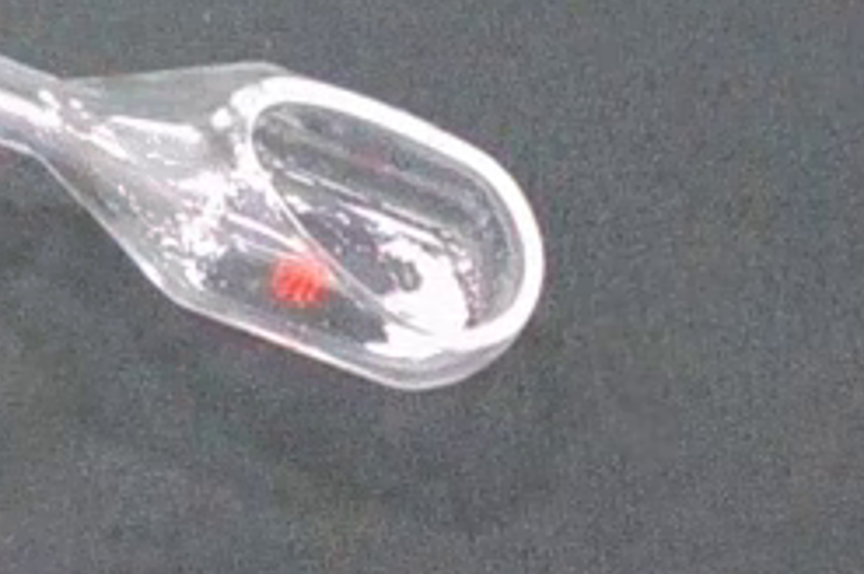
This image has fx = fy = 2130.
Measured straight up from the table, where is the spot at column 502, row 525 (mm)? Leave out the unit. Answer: 0
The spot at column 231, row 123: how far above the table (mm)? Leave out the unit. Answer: 25
